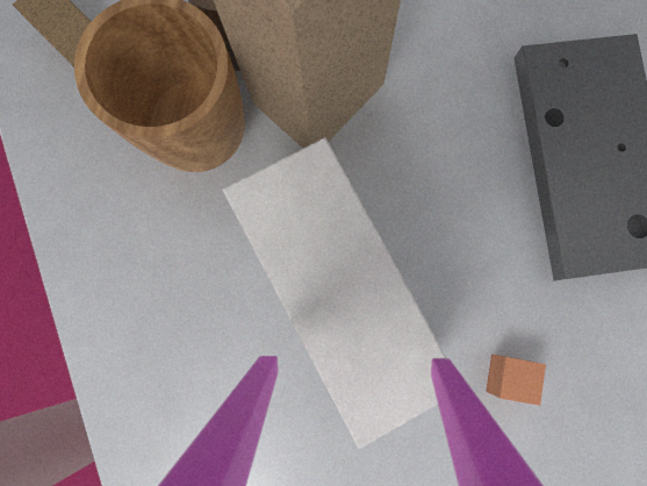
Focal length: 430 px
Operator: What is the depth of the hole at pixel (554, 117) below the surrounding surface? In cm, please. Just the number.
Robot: 0.9
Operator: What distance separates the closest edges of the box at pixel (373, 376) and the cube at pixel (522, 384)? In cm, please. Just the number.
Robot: 3.3
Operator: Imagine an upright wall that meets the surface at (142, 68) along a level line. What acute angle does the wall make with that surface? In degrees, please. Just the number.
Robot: 6
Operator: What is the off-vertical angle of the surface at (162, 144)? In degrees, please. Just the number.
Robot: 1
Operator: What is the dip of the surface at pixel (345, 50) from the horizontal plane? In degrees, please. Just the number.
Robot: 90
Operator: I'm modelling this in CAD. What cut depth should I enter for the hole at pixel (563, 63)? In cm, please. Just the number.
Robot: 0.3
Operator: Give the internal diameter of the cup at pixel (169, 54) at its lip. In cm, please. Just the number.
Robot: 5.4
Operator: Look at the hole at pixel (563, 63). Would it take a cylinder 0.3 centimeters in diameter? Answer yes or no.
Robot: yes
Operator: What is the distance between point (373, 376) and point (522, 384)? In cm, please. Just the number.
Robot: 9.0
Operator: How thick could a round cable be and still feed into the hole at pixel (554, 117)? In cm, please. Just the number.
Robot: 1.1
